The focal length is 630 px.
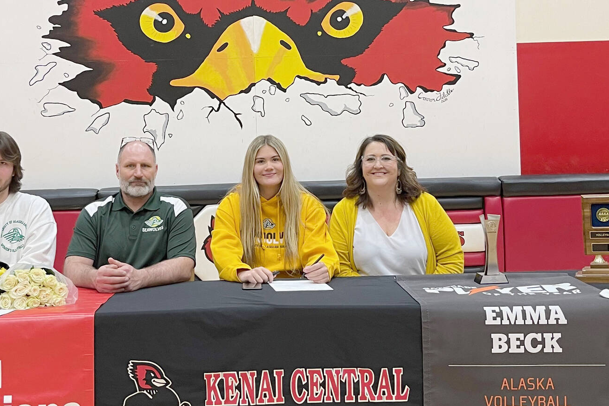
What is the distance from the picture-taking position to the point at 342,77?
422 centimetres

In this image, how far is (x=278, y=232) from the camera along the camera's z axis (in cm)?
264

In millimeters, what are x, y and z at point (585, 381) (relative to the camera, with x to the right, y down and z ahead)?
(809, 516, 1864)

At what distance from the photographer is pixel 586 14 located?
4.36m

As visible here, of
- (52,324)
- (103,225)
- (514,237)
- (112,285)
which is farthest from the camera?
(514,237)

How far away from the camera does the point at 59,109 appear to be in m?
4.04

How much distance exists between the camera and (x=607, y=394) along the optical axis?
6.12 feet

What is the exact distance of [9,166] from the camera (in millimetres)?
2587

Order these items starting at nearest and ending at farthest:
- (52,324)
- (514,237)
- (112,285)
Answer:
(52,324) → (112,285) → (514,237)

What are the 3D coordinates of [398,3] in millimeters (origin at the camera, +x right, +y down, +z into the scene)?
(605, -1295, 4269)

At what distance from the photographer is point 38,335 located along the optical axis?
1758 millimetres

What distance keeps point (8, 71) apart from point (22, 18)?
0.35m

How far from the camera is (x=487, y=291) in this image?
6.70ft

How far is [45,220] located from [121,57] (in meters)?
1.80

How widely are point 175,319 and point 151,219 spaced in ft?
2.88

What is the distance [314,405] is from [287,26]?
2.94m

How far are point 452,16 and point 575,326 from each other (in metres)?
2.88

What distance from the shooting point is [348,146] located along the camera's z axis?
4220 mm

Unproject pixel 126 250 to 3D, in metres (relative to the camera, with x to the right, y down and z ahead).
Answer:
(-0.74, 0.20, 2.58)

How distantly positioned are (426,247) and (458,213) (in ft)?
4.29

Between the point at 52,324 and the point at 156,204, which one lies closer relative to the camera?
the point at 52,324

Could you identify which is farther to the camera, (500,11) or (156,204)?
(500,11)
